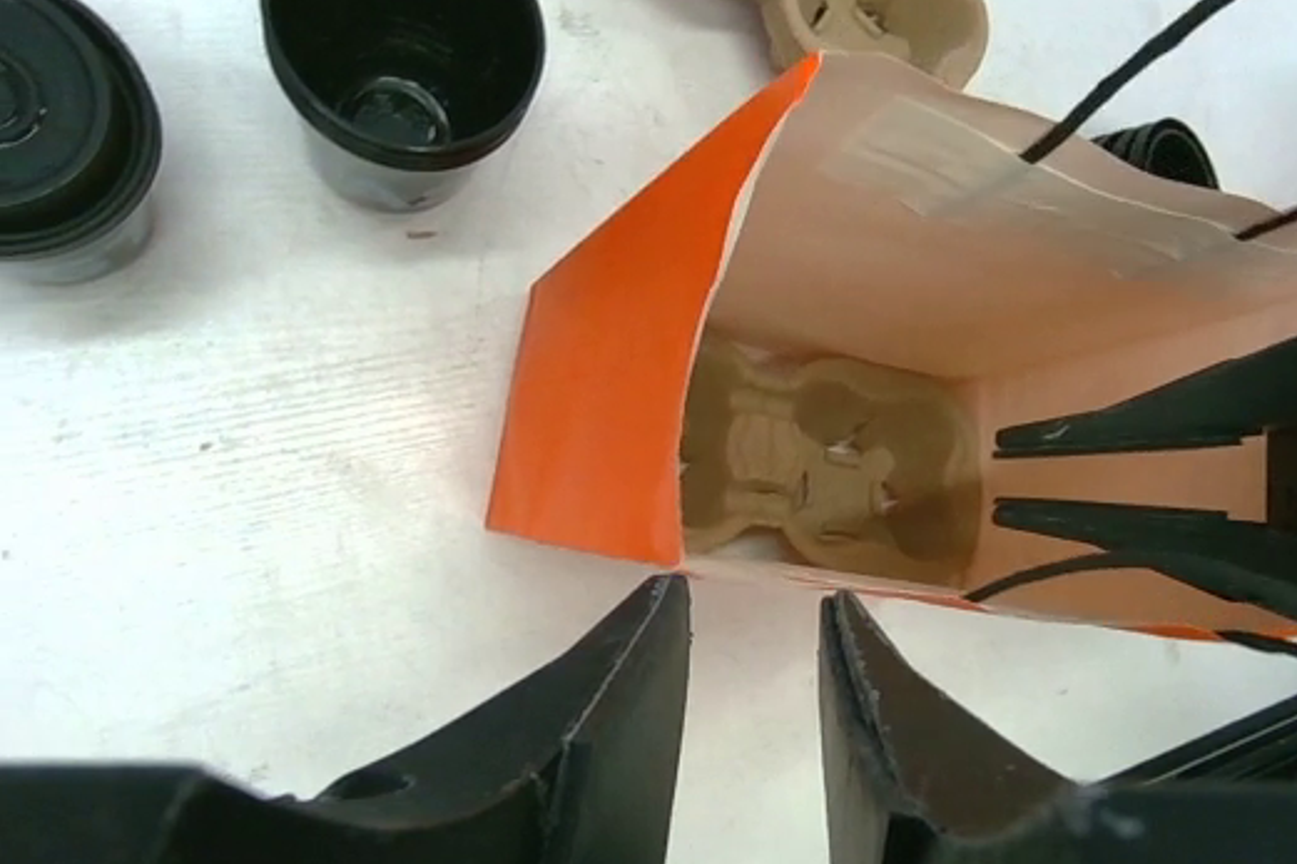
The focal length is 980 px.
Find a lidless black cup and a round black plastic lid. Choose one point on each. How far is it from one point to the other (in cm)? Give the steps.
Lidless black cup: at (404, 31), depth ≈ 38.1 cm
Round black plastic lid: at (73, 105), depth ≈ 28.3 cm
Gap across the image ≈ 9.0 cm
Depth gap = 38.1 - 28.3 = 9.8 cm
Distance = sqrt(gap across the image^2 + depth gap^2) = sqrt(9.0^2 + 9.8^2) = 13.3 cm
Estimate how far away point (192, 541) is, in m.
0.38
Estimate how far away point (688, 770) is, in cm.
45.8
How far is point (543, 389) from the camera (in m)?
0.35
